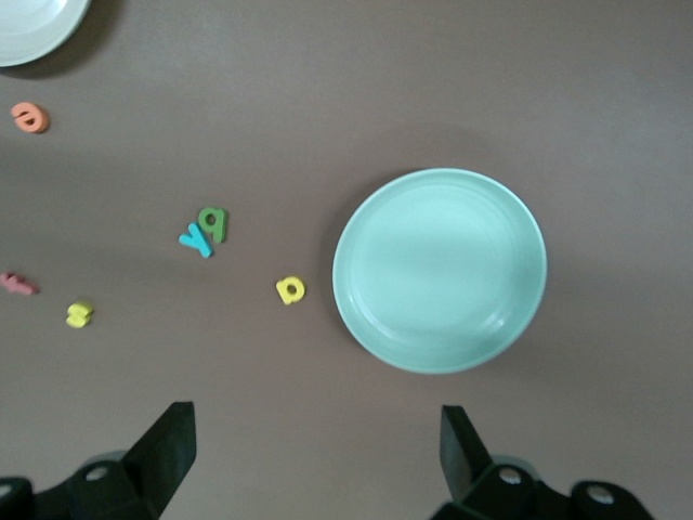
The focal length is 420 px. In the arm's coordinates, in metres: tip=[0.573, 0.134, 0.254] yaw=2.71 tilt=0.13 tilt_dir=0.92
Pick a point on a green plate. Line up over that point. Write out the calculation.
Green plate: at (439, 270)
Spot straight below the gripper: (341, 265)
Gap right in the picture ≈ 0.094 m
Gap up in the picture ≈ -0.010 m
Picture right, in the arm's axes = (cos(yaw), sin(yaw)) = (cos(2.71), sin(2.71)) = (-0.908, 0.418)
Picture up, in the arm's axes = (-sin(yaw), cos(yaw)) = (-0.418, -0.908)
Move = gap right × picture right + gap up × picture up = 0.094 × (-0.908, 0.418) + (-0.010) × (-0.418, -0.908) = (-0.081, 0.048) m
Goal = tip + move = (0.573, 0.134) + (-0.081, 0.048) = (0.492, 0.182) m
Distance to move = √((-0.081)² + 0.048²) = 0.094 m
Lined up to begin with (within 0.02 m)? 0.094 ≥ 0.02, so no
